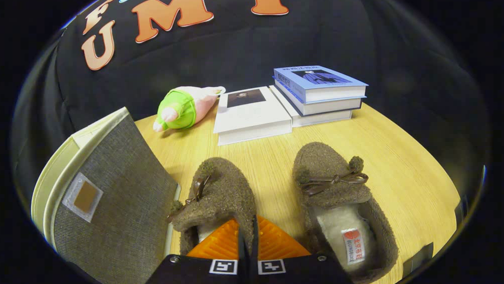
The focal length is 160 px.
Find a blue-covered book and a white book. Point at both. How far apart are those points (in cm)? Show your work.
Blue-covered book: at (317, 83), depth ≈ 29.6 cm
White book: at (252, 117), depth ≈ 35.1 cm
Difference in the image plane ≈ 15.5 cm
Depth difference = 35.1 − 29.6 = 5.5 cm
Distance = √(difference in the image plane² + depth difference²) = √(15.5² + 5.5²) = 16.4 cm
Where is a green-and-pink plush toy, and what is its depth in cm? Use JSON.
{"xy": [188, 101], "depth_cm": 36.1}
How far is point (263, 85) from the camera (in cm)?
67.0
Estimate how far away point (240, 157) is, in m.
0.304
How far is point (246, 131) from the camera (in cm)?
33.2
